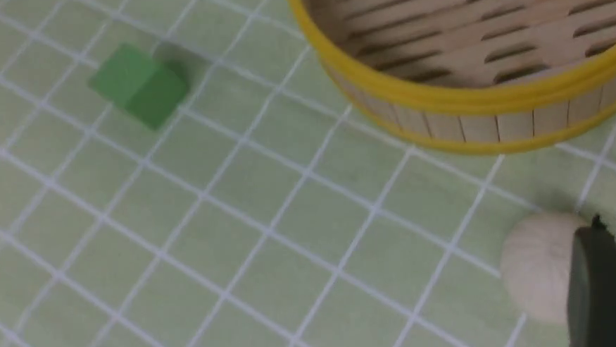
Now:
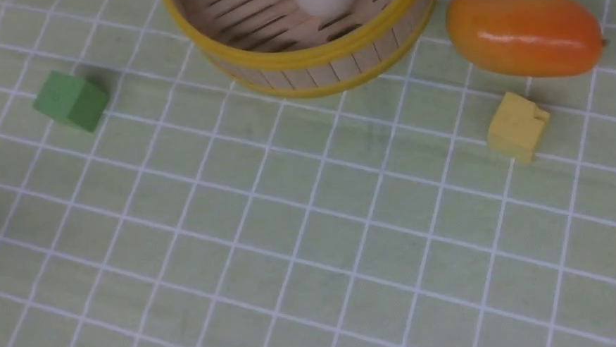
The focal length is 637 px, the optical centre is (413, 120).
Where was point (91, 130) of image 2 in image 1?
[155, 127]
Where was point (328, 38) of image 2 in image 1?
[497, 77]
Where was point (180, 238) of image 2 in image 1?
[225, 306]
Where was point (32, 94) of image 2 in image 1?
[97, 67]
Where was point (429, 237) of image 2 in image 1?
out of view
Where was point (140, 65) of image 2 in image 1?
[237, 57]
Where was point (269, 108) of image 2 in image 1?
[390, 153]
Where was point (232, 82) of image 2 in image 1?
[347, 106]
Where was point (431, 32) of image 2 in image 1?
out of view
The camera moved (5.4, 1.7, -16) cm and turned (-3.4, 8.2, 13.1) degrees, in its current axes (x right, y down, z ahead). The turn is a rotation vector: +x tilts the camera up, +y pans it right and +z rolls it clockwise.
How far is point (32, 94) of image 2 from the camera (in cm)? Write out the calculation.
Match in image 1: (97, 67)
Lens distortion: small
With the camera's turn undone = (97, 67) rotated by (3.4, -8.2, -13.1) degrees = (-36, 114)
Disparity in x = -36 − 32 = -68 px
Pixels from centre = -36 − 413 = -449 px
Depth = (focal length × move right − pixels from centre × move ahead) ÷ disparity = (637 × 5.4 − (-449) × (-16)) ÷ (-68) = (3439.8 − 7184) ÷ (-68) = -3744.2 ÷ (-68) = 55.1 cm
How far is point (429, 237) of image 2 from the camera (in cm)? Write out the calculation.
Match in image 1: out of view, so can't triangulate
Depth ≈ 47.1 cm
